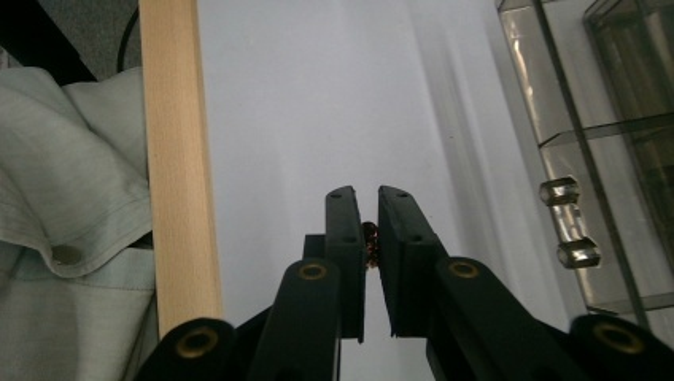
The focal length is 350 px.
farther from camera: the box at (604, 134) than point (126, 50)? Nope.
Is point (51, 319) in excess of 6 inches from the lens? Yep.
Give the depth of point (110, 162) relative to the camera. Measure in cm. 22.7 centimetres.
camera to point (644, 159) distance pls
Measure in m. 0.180 metres.
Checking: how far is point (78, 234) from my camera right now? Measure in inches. 8.2 inches.
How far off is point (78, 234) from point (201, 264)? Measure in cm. 8.2 centimetres.
